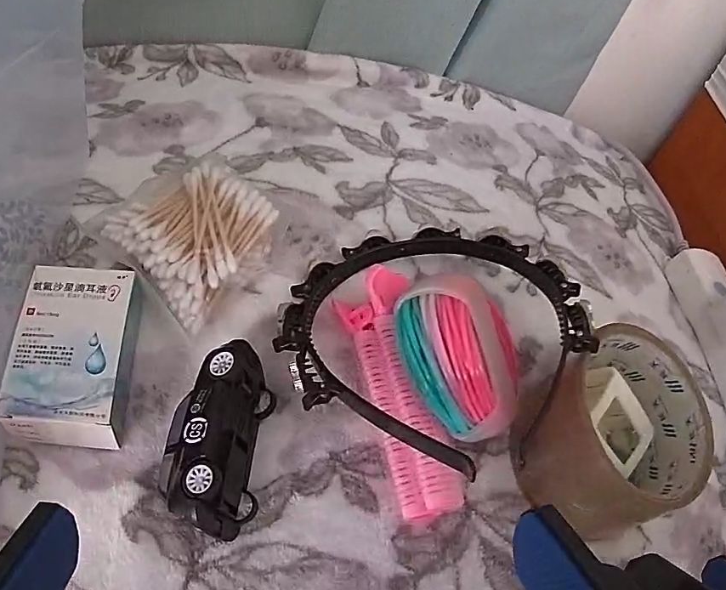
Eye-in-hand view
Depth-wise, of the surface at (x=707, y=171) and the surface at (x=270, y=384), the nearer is the surface at (x=270, y=384).
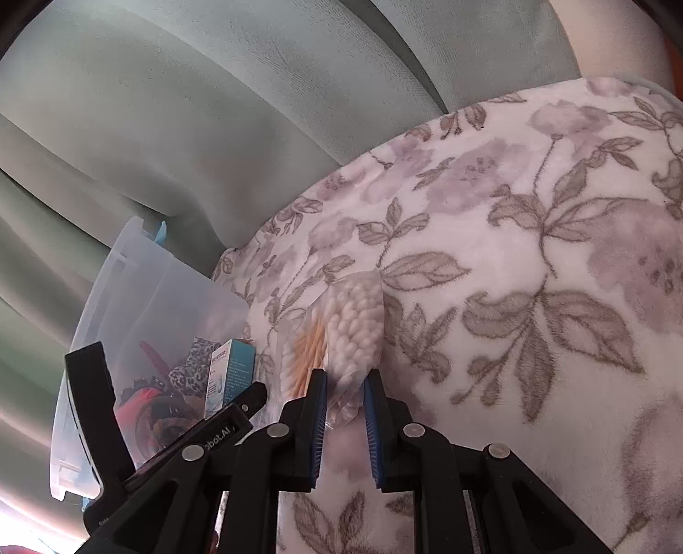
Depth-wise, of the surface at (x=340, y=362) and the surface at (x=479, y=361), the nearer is the surface at (x=479, y=361).
